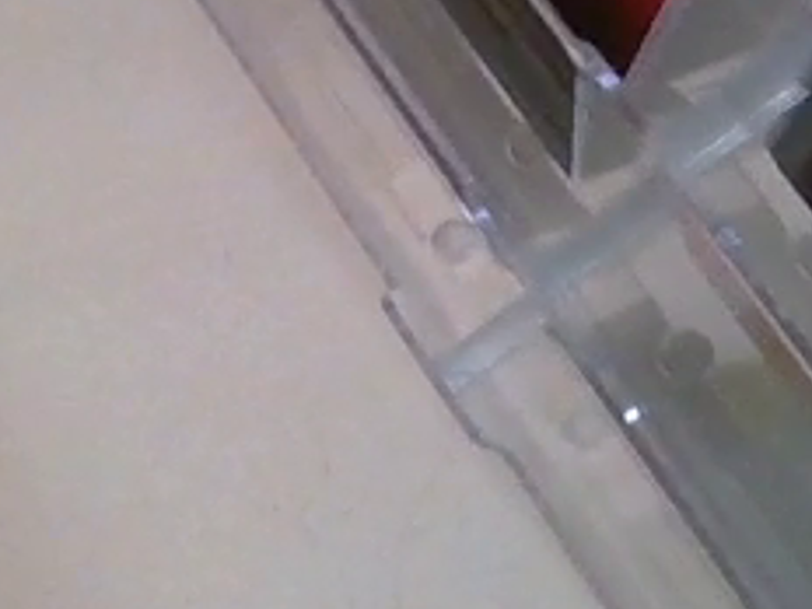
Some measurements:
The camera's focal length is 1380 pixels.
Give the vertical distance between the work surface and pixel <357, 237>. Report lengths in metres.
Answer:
0.000 m
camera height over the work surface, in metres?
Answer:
0.217 m
